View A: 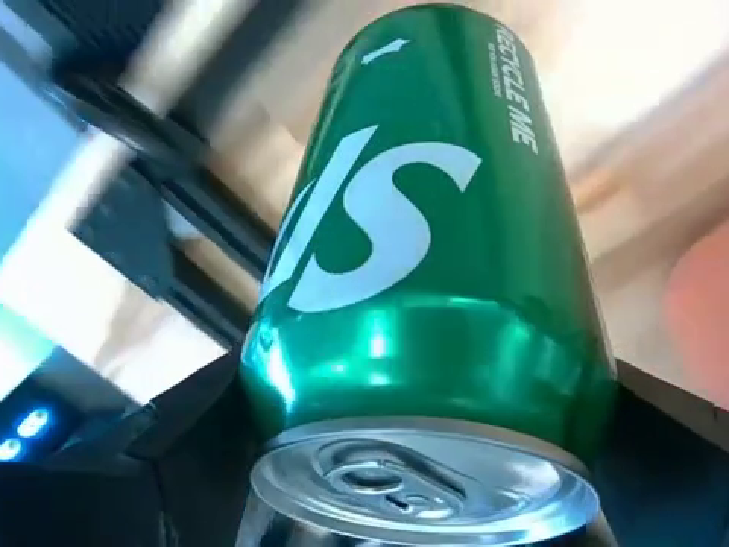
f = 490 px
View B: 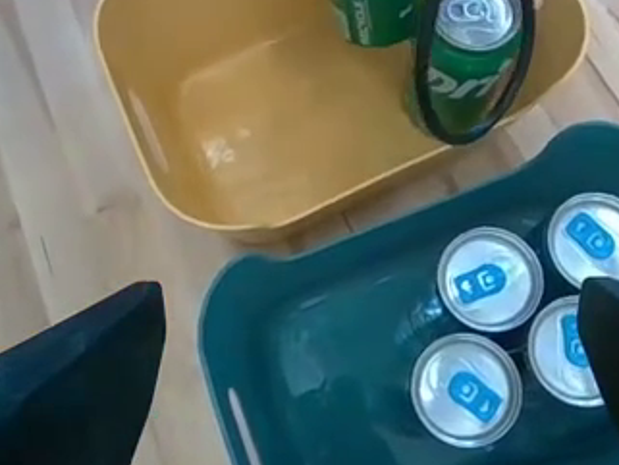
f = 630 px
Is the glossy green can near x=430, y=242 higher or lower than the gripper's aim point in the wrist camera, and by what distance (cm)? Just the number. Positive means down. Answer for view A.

-3.5

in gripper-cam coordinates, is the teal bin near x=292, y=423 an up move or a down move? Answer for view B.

down

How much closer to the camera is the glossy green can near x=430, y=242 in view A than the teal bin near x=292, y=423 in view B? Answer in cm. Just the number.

34.1

